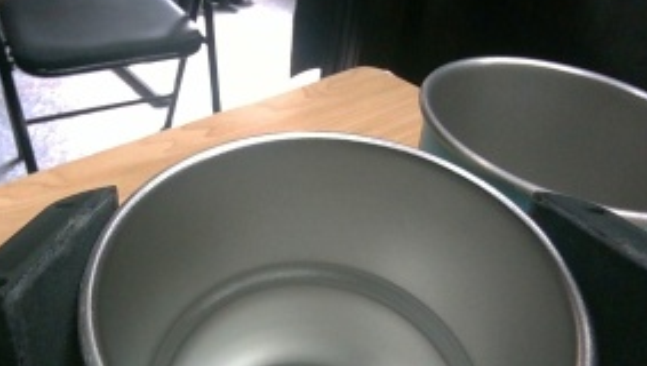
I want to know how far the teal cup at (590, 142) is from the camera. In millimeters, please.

The depth is 183 millimeters.

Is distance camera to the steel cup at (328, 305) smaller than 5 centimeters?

No

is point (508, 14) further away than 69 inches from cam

No

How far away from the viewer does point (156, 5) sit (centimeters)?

About 109.7 centimeters.

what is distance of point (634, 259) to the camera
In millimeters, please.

Looks like 76 millimeters.

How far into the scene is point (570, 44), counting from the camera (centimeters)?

Its depth is about 119.7 centimeters.

